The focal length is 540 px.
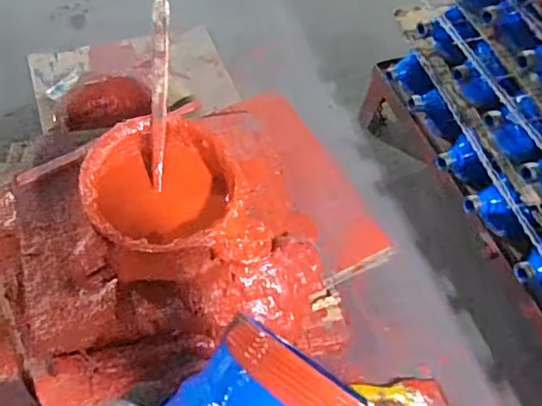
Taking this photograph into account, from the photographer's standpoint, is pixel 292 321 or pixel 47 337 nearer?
pixel 47 337

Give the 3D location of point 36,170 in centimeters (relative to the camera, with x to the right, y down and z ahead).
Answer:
(-25.9, -3.5, 57.0)

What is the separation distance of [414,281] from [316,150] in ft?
1.292

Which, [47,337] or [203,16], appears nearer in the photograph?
[47,337]

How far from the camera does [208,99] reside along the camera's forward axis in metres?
1.119

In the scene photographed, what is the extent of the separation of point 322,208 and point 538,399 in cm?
49.8

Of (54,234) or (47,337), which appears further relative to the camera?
(54,234)

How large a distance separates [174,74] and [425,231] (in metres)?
0.606

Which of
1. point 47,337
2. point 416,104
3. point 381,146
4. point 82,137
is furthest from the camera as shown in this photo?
point 381,146

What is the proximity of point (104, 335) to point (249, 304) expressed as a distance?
13.7 cm

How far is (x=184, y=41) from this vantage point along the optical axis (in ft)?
4.085

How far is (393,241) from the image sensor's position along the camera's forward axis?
1.025 metres

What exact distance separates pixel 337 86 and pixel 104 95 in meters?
0.502

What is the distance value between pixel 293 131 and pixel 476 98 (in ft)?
1.099

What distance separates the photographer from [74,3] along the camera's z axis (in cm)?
128.1

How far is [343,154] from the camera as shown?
114.4 cm

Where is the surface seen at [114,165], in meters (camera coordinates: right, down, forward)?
(-0.155, -0.037, 0.516)

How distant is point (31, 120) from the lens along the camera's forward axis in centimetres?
110.9

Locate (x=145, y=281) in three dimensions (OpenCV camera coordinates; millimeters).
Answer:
(-119, 73, 506)

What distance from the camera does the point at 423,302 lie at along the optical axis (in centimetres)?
97.7

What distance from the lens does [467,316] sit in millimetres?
975

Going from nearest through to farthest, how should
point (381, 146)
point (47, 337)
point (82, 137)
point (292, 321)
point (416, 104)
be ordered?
point (47, 337), point (292, 321), point (82, 137), point (416, 104), point (381, 146)

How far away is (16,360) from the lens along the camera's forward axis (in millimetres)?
559
